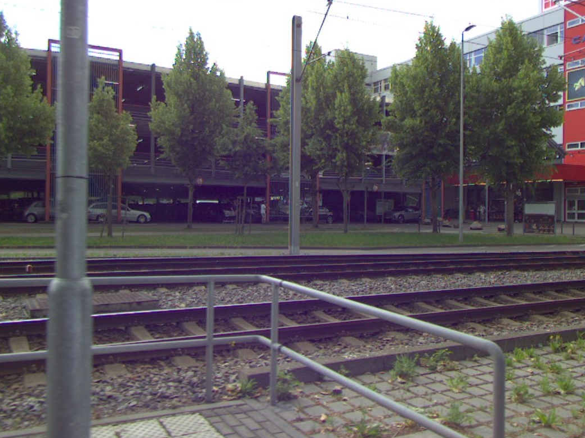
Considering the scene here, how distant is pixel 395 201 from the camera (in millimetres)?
56116

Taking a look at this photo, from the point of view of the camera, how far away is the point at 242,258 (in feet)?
45.2

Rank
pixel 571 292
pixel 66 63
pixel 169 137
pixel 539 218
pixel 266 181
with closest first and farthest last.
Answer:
pixel 66 63, pixel 571 292, pixel 169 137, pixel 539 218, pixel 266 181

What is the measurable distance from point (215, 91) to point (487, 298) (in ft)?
85.3

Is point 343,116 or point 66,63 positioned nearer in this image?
point 66,63

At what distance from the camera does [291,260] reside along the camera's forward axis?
14.4 m

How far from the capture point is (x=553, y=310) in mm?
8000

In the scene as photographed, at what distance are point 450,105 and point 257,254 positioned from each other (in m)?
21.8

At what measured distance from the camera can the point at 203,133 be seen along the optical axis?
3173 cm

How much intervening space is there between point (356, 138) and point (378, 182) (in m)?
20.7

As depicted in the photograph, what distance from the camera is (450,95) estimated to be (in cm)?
3598

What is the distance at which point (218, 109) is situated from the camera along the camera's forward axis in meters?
31.6

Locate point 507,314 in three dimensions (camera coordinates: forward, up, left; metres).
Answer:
(7.46, -1.20, -2.81)

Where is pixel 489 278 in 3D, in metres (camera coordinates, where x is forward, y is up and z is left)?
(11.21, -1.11, -3.87)

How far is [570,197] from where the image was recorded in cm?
5950

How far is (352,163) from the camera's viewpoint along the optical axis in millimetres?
31287

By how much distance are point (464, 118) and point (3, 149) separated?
85.2ft

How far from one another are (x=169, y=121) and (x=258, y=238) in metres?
9.58

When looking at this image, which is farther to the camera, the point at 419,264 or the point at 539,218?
the point at 539,218

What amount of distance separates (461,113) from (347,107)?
7.82 m

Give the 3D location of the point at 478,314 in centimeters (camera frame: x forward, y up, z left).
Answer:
(733, -119, -238)

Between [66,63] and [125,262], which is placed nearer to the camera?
[66,63]

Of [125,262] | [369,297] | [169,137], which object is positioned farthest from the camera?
[169,137]
